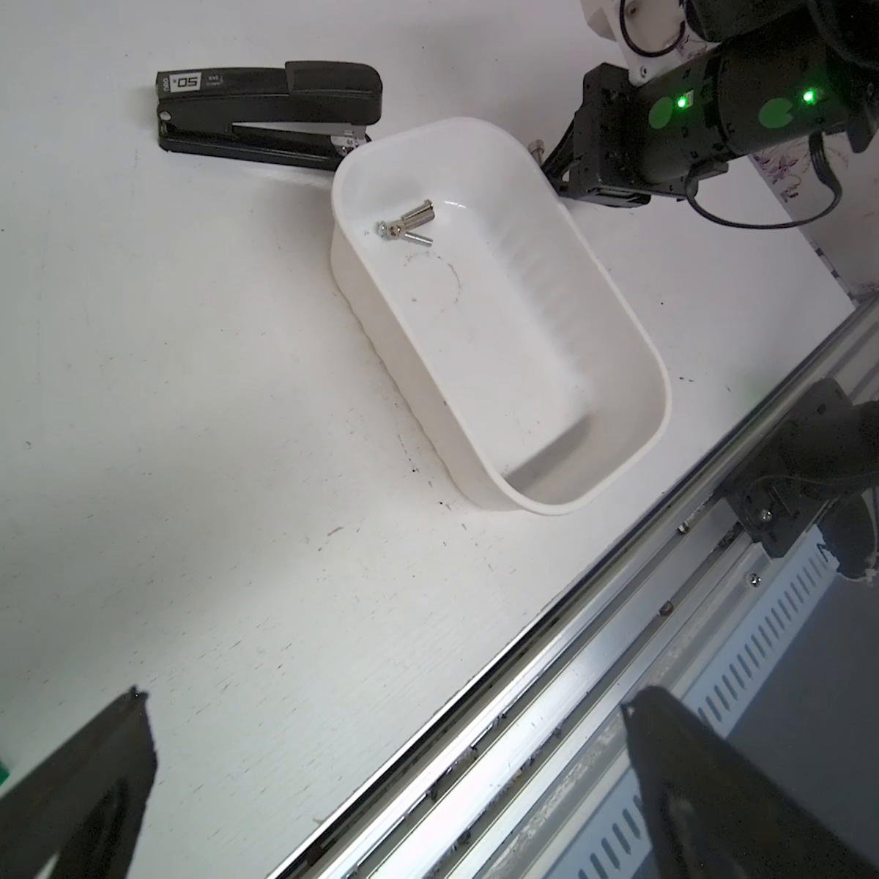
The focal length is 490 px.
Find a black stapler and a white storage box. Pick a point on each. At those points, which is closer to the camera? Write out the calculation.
Black stapler: at (294, 114), depth ≈ 33.1 cm
White storage box: at (514, 346), depth ≈ 37.7 cm
Compare the depths: 33.1 < 37.7
Closer: black stapler
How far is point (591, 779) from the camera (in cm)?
30.7
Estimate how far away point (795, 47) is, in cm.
23.2
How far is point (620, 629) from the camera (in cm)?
34.2
